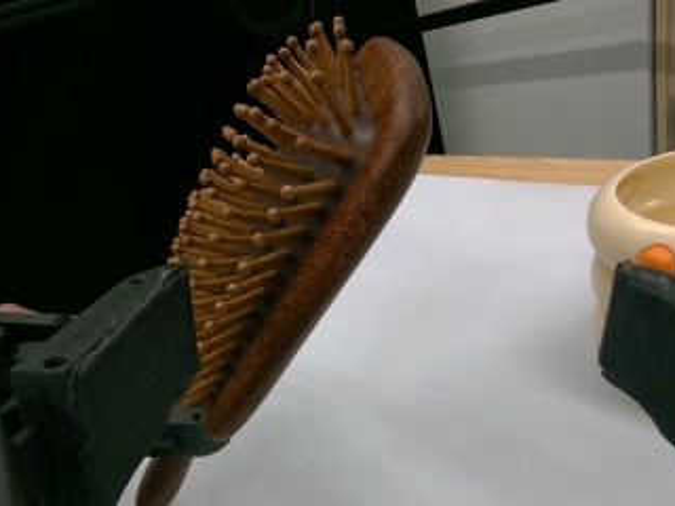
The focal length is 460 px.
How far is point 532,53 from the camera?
1362 millimetres

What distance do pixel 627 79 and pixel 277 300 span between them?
1.461 metres

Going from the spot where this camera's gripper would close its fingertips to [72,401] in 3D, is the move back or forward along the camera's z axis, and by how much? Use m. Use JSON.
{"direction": "back", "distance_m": 0.053}

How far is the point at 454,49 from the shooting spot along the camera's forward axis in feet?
5.057

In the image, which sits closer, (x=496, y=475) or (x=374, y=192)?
(x=374, y=192)

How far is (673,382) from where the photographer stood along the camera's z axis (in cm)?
7.5

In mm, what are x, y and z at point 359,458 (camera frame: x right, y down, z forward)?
(13, 117, 259)

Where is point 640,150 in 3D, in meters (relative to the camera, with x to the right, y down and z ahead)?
(0.892, -0.302, 1.306)

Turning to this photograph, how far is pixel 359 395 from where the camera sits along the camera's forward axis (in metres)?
0.298

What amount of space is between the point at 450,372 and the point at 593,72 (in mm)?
1324

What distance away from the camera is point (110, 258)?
122.6 cm

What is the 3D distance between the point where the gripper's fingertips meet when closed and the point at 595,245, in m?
0.155

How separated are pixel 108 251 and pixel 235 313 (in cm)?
123.8

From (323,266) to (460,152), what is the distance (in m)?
1.761

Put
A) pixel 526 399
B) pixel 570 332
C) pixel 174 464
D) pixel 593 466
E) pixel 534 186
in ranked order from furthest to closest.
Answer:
pixel 534 186 > pixel 570 332 > pixel 526 399 > pixel 593 466 > pixel 174 464

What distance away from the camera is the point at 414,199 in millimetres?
518

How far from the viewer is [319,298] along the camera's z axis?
0.345ft

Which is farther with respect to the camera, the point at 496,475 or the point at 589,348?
the point at 589,348

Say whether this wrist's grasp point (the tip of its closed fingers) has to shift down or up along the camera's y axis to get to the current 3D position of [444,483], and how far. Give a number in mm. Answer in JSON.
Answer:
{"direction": "down", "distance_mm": 110}

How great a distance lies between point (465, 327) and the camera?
31.8 cm

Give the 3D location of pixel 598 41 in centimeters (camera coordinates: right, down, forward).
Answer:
(71.6, -58.3, 122.3)

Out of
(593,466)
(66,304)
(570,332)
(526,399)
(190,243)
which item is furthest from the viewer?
(66,304)

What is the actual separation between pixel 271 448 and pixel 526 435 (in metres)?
0.152

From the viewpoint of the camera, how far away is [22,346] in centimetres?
19.8

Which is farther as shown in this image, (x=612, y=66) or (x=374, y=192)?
(x=612, y=66)

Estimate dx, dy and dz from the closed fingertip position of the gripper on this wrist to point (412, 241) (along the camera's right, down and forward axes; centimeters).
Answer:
(5.9, -1.8, 32.8)

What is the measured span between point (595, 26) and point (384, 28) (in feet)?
1.913
